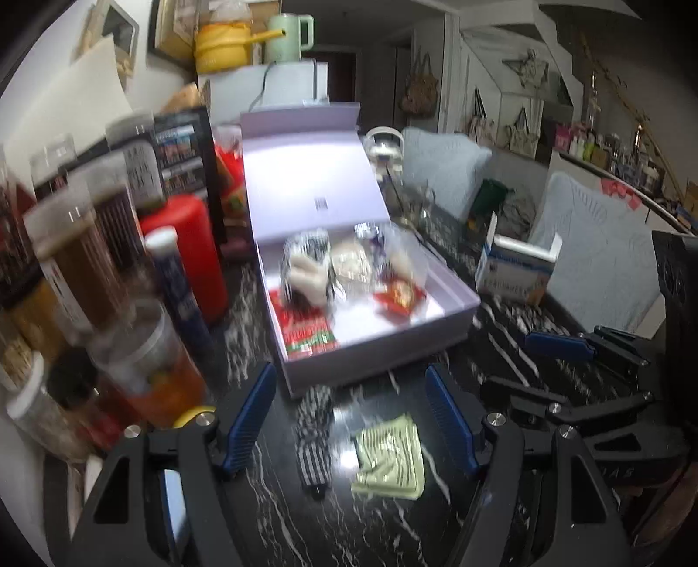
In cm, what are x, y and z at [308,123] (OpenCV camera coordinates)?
(-7.3, -32.1, 42.4)

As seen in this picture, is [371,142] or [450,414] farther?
[371,142]

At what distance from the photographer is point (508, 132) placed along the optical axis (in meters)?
1.790

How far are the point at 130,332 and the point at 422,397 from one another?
0.271 metres

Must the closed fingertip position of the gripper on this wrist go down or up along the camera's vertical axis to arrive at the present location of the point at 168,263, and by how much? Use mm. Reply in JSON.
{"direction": "up", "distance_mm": 64}

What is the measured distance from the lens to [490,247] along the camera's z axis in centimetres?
34.4

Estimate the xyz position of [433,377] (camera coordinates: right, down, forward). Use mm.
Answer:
(36, 35, 106)

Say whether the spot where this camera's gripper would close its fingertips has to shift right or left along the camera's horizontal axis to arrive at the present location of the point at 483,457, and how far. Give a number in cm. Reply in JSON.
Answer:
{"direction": "right", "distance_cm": 4.1}

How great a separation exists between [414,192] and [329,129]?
20.7 centimetres

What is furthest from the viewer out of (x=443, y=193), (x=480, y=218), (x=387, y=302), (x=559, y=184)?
(x=480, y=218)

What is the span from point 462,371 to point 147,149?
1.361ft

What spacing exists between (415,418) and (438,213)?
55.0 centimetres

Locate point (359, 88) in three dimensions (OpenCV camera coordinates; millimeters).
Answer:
(166, -2921, 2970)

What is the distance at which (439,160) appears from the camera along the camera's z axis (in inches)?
29.35

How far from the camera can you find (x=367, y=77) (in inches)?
107.86

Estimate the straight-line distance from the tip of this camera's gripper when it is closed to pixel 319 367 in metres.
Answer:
0.111

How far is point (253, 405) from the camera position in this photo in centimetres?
8.7

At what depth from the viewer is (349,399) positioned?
0.249 m

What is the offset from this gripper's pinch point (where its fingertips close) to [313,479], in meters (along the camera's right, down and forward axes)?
(-0.026, 0.105, 0.037)

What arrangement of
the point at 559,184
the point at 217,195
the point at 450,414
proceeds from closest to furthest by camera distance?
the point at 450,414 < the point at 217,195 < the point at 559,184

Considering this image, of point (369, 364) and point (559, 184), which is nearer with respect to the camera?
point (369, 364)

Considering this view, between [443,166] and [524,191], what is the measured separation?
63.03 inches

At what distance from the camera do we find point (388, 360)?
0.879 feet

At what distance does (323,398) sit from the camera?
0.215 m

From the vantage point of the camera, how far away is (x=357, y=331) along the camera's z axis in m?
0.315

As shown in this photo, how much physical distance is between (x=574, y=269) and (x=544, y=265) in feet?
1.085

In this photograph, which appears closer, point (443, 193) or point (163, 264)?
point (163, 264)
